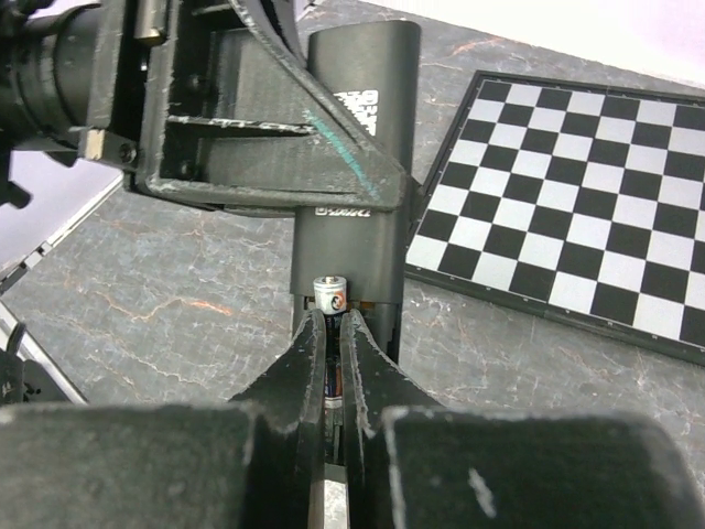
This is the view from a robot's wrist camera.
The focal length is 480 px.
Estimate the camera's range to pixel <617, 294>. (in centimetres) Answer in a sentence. The distance between the lens and pixel <617, 294> is 43.4 cm.
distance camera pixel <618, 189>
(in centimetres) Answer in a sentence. From the lens, pixel <618, 189> is about 49.0 cm away.
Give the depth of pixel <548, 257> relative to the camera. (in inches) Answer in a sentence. The camera is separated from pixel <548, 257> by 18.3 in.
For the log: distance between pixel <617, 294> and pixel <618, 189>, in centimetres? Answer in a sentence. Going straight from pixel <617, 294> to pixel <618, 189> covers 12.3 cm.
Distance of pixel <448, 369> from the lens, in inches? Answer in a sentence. Seen from the camera, pixel <448, 369> lies at a depth of 17.6 in.
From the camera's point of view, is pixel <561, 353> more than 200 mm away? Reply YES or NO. YES
